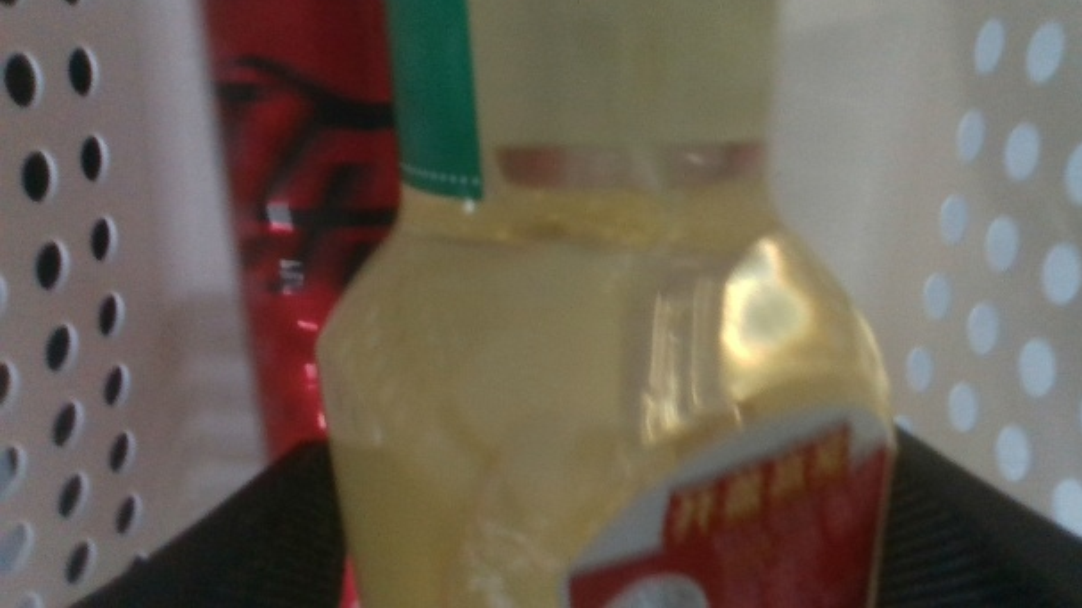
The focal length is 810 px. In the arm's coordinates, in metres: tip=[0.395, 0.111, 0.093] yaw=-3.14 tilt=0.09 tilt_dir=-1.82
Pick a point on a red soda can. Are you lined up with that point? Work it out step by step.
Red soda can: pixel (295, 180)
Where the gripper would land: (596, 497)
Gap right in the picture ≈ -0.068 m
Gap up in the picture ≈ 0.035 m
Picture right, in the arm's axes = (cos(yaw), sin(yaw)) = (cos(-3.14), sin(-3.14)) = (-1.000, -0.002)
Picture up, in the arm's axes = (-sin(yaw), cos(yaw)) = (0.002, -1.000)
Move = gap right × picture right + gap up × picture up = -0.068 × (-1.000, -0.002) + 0.035 × (0.002, -1.000) = (0.068, -0.035) m
Target = tip + move = (0.395, 0.111) + (0.068, -0.035) = (0.463, 0.076) m
Distance to move = √(0.068² + (-0.035)²) = 0.076 m
Lined up (within 0.02 m)? 0.076 ≥ 0.02, so no
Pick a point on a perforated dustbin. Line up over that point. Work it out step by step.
Perforated dustbin: pixel (1052, 200)
Where the gripper would land: (596, 497)
Gap right in the picture ≈ 0.110 m
Gap up in the picture ≈ 0.026 m
Picture right, in the arm's axes = (cos(yaw), sin(yaw)) = (cos(-3.14), sin(-3.14)) = (-1.000, -0.002)
Picture up, in the arm's axes = (-sin(yaw), cos(yaw)) = (0.002, -1.000)
Move = gap right × picture right + gap up × picture up = 0.110 × (-1.000, -0.002) + 0.026 × (0.002, -1.000) = (-0.110, -0.026) m
Target = tip + move = (0.395, 0.111) + (-0.110, -0.026) = (0.285, 0.085) m
Distance to move = √((-0.110)² + (-0.026)²) = 0.113 m
Lined up to begin with (within 0.02 m)? 0.113 ≥ 0.02, so no
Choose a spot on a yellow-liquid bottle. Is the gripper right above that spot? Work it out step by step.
Yellow-liquid bottle: pixel (606, 325)
Where the gripper would land: (596, 497)
Gap right in the picture ≈ 0.004 m
Gap up in the picture ≈ 0.012 m
Picture right, in the arm's axes = (cos(yaw), sin(yaw)) = (cos(-3.14), sin(-3.14)) = (-1.000, -0.002)
Picture up, in the arm's axes = (-sin(yaw), cos(yaw)) = (0.002, -1.000)
Move = gap right × picture right + gap up × picture up = 0.004 × (-1.000, -0.002) + 0.012 × (0.002, -1.000) = (-0.004, -0.012) m
Target = tip + move = (0.395, 0.111) + (-0.004, -0.012) = (0.391, 0.099) m
Distance to move = √((-0.004)² + (-0.012)²) = 0.013 m
Lined up (within 0.02 m)? 0.013 < 0.02, so yes
